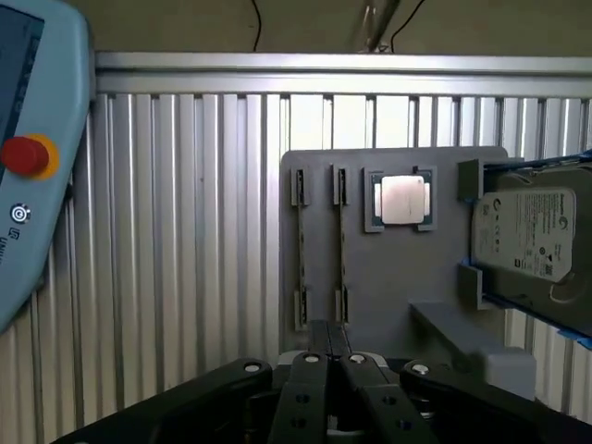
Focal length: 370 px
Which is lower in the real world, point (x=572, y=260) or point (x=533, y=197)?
point (x=533, y=197)
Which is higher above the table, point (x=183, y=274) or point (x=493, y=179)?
point (x=493, y=179)
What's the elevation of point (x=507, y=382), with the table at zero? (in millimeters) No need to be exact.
139 millimetres
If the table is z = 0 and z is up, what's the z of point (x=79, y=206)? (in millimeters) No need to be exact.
0 millimetres
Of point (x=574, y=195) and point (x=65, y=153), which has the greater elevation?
point (x=574, y=195)
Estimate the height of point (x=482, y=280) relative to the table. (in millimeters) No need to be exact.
23 millimetres
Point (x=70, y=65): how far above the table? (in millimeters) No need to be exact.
49 millimetres
